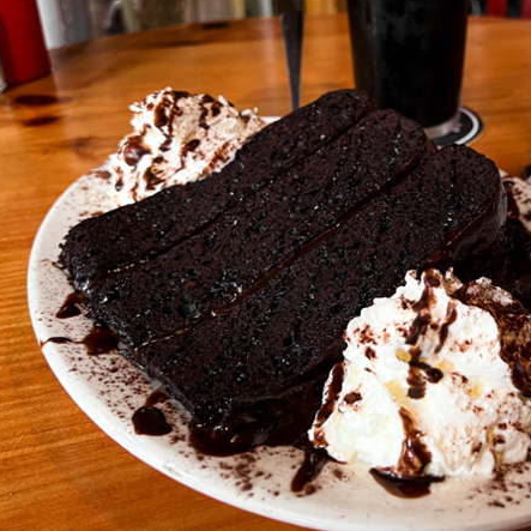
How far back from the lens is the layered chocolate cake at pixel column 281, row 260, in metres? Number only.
0.387
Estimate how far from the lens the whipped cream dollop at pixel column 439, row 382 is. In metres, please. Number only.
0.313
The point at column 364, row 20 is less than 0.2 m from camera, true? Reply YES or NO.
NO
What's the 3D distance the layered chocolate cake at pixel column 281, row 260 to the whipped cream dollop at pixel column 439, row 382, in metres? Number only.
0.103
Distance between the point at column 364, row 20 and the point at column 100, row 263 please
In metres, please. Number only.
0.194
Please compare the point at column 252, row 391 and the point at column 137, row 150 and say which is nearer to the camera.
point at column 252, row 391
